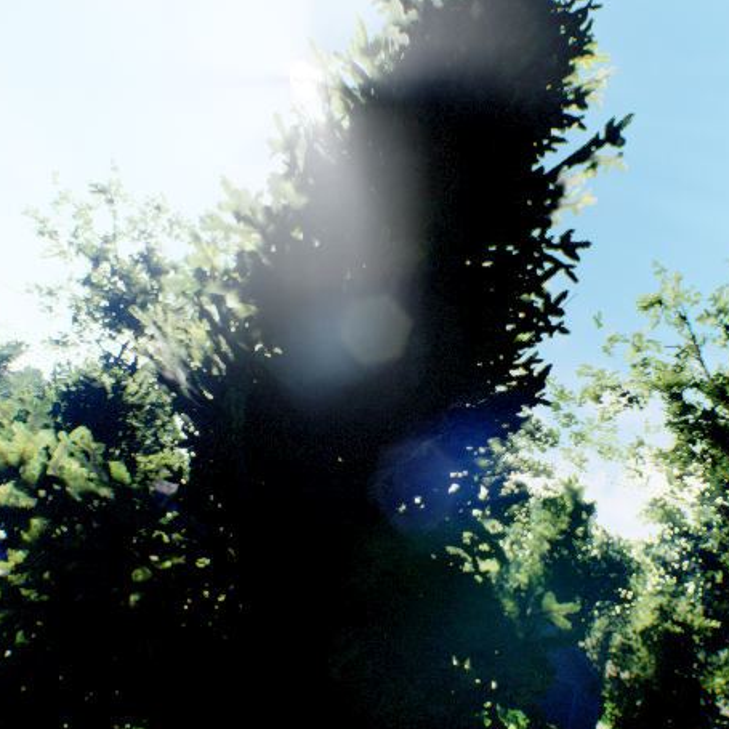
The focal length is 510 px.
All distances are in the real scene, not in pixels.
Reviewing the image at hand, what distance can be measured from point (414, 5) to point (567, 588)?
199 ft

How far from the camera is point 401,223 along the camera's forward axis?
22.7 ft

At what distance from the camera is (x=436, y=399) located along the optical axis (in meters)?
5.83

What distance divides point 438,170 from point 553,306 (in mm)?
2376

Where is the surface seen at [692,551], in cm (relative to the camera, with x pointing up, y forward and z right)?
(-2767, 7137, 4852)

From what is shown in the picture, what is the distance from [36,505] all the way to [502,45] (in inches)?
255

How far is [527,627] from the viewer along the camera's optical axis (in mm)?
4214

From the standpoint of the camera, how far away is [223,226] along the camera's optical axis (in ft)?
22.6

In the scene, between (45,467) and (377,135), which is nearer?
(45,467)

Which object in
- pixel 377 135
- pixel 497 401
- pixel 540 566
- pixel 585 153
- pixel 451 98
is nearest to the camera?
pixel 497 401

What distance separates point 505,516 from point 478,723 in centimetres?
198

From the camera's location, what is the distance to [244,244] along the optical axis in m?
6.96

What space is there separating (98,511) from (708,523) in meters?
85.9

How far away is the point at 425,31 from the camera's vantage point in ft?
20.5

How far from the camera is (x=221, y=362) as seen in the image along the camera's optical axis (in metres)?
6.40

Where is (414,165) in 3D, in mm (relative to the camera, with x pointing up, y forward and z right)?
(2423, 6437, 630)

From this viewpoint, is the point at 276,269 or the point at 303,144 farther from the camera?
the point at 303,144

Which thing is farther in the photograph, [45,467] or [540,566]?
[540,566]

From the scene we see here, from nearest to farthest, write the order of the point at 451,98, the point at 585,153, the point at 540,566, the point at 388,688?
the point at 388,688
the point at 451,98
the point at 585,153
the point at 540,566

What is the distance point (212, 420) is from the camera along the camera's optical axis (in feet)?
18.2

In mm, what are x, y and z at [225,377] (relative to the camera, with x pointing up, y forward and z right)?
(-162, 5965, -1576)

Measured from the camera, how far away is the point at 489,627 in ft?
14.2

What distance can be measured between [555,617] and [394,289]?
384 centimetres
